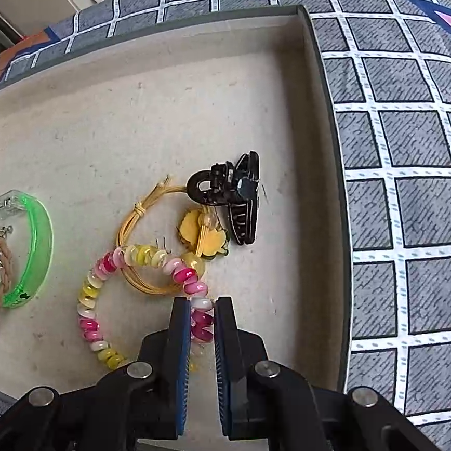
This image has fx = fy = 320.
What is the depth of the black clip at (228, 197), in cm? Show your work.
Actual span ≈ 2.9 cm
Endpoints: (189, 197), (257, 197)
Span in pixels = 257 - 189 = 68 px
Distance = focal length * actual span / span in pixels = 320 * 2.9 / 68 = 13.6 cm
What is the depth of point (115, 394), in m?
0.07
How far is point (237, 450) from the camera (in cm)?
10.5
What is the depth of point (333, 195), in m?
0.12
